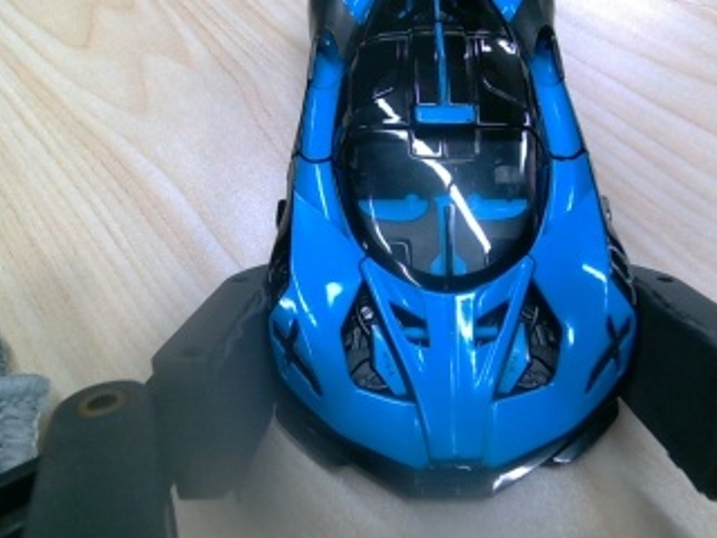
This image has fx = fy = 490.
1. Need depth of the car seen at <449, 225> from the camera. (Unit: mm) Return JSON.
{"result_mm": 81}
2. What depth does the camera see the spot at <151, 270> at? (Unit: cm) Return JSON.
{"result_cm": 12.3}
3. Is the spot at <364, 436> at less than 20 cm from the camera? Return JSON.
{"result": true}
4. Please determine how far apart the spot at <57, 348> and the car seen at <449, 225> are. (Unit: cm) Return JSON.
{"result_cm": 9.2}
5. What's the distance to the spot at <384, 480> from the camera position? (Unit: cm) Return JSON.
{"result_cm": 7.4}
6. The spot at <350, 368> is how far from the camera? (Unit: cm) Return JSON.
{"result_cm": 7.5}
